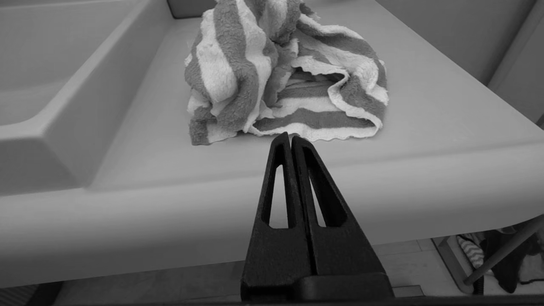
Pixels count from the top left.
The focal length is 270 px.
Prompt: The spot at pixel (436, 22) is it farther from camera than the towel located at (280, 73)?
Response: Yes.

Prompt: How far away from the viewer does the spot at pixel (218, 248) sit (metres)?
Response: 0.216 m.

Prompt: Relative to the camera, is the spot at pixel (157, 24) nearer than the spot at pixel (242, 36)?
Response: No.

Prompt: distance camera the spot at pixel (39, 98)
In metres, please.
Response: 0.445 m.

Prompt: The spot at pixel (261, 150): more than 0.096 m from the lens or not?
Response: Yes.

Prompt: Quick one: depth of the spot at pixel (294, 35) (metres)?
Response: 0.288 m.

